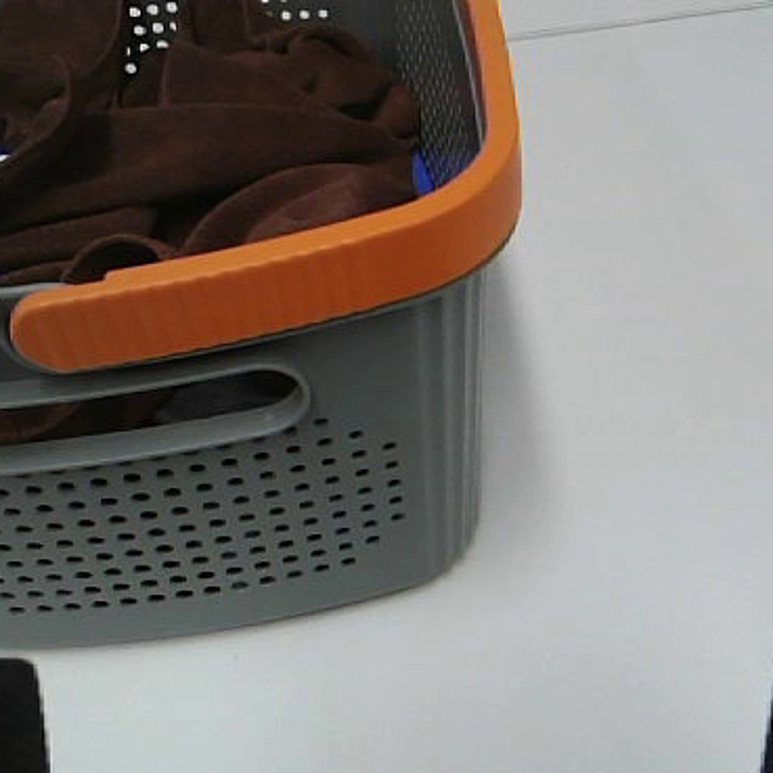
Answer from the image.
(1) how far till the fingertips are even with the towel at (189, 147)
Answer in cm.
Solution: 34.3
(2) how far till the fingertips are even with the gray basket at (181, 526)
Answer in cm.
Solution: 22.0
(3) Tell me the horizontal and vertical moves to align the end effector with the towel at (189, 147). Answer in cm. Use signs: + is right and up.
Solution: [-8.3, +4.0]
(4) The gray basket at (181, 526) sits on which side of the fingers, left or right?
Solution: left
